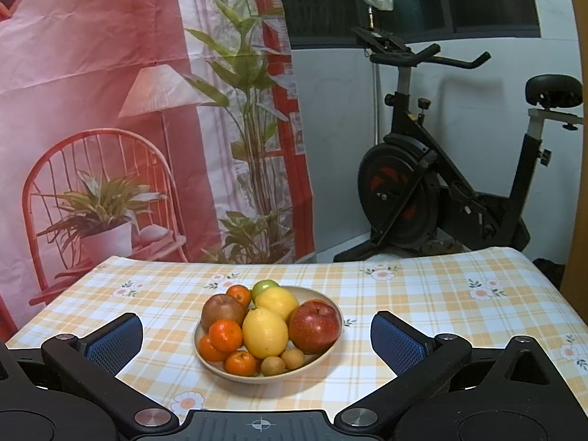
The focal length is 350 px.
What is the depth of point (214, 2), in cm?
85.5
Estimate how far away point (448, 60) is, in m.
1.164
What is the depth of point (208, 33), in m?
0.872
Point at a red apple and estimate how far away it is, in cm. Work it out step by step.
Position in the image: (316, 326)
Edges: (291, 341), (338, 312)
Size in the image = sqrt((338 - 291)^2 + (341 - 312)^2) = 55 px
Real size ≈ 6.6 cm
Distance from the camera = focal length * real size / size in the image = 350 * 6.6 / 55 = 42.0 cm
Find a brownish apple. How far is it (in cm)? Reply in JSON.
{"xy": [223, 311], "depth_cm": 43.9}
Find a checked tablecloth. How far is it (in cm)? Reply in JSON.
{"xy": [438, 308], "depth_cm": 44.1}
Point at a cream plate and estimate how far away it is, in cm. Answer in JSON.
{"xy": [308, 364], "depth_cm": 39.1}
